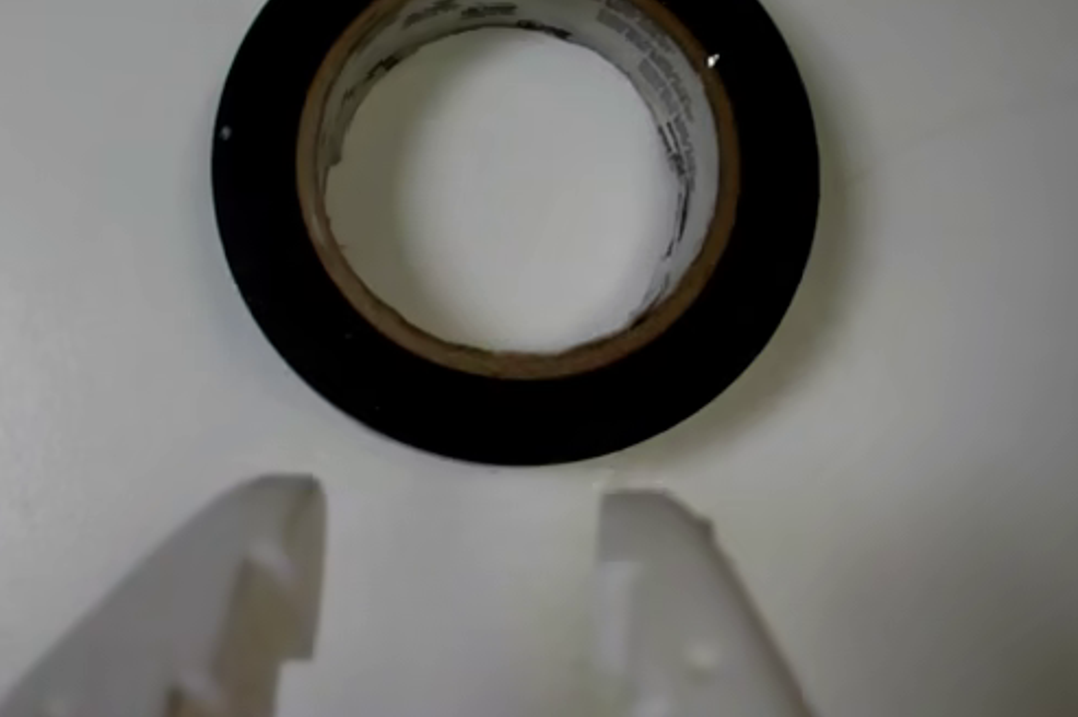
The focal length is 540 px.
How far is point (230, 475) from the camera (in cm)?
18.0
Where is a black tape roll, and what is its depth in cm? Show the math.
Pixel: (447, 398)
Edges: (213, 172), (816, 172)
Size in the image = 816 - 213 = 603 px
Real size ≈ 19.7 cm
Distance from the camera = focal length · real size / size in the image = 540 · 19.7 / 603 = 17.6 cm
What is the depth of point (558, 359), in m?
0.17
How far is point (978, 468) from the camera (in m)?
0.19
